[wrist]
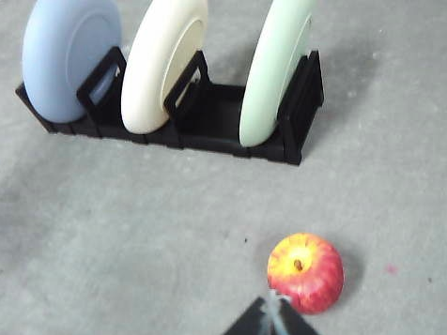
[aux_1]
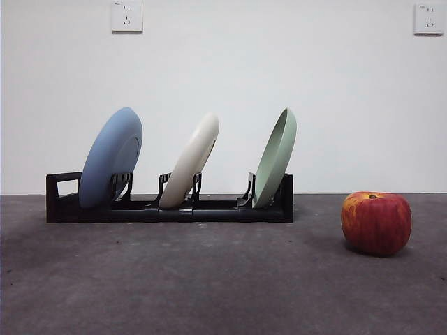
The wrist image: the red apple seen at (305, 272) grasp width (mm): 73
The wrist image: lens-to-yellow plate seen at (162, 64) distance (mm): 448
